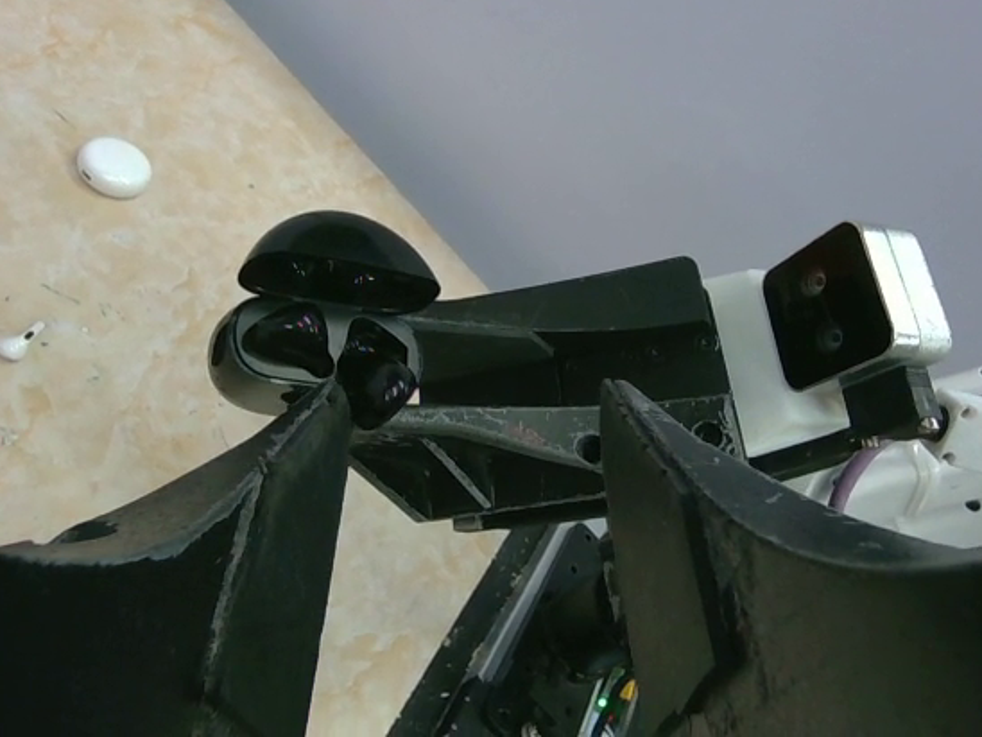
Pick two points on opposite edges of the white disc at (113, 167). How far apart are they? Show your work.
Actual span: about 4.3 cm
Edges: (93, 188), (133, 147)
Span in the image = sqrt((133 - 93)^2 + (188 - 147)^2) = 57 px
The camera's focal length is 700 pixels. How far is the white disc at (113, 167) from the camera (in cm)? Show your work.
Distance = focal length * actual span / span in the image = 700 * 4.3 / 57 = 52.8 cm
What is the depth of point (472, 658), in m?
0.47
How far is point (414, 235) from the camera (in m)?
0.71
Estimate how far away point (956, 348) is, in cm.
62.0
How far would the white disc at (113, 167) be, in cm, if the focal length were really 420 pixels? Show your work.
Distance = focal length * actual span / span in the image = 420 * 4.3 / 57 = 31.7 cm
